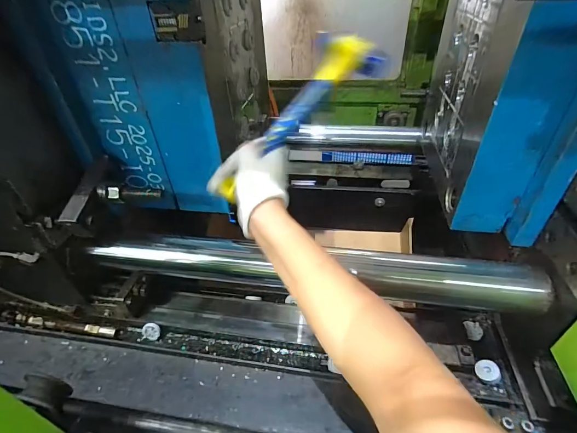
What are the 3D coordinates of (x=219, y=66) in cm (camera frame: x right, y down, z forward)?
(-9.2, -20.0, 41.9)

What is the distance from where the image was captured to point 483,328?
0.510m

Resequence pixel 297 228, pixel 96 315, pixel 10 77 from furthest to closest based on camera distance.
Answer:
pixel 96 315 > pixel 10 77 > pixel 297 228

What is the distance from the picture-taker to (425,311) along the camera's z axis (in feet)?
1.670

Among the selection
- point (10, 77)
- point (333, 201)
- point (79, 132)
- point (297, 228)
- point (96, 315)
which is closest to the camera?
point (297, 228)

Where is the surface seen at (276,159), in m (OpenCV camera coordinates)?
(-0.014, -0.066, 0.364)

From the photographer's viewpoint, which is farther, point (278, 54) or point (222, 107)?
point (278, 54)

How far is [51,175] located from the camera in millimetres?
425

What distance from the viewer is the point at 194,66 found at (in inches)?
14.70

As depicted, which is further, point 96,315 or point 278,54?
point 278,54

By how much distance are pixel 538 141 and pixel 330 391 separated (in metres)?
0.416

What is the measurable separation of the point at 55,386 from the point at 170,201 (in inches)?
10.84

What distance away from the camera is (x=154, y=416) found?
36.3 cm

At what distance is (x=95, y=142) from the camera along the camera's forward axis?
0.445m

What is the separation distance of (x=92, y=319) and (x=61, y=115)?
335mm

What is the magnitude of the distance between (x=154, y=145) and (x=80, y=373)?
1.189 feet

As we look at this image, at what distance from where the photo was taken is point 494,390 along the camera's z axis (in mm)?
435

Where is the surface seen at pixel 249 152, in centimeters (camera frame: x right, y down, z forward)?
(-4.5, -7.5, 36.4)

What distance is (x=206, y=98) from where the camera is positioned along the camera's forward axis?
395 millimetres

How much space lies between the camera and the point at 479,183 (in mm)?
406

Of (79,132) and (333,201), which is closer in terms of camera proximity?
(79,132)

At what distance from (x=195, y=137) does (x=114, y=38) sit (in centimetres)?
14.1

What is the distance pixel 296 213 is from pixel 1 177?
60.2 cm
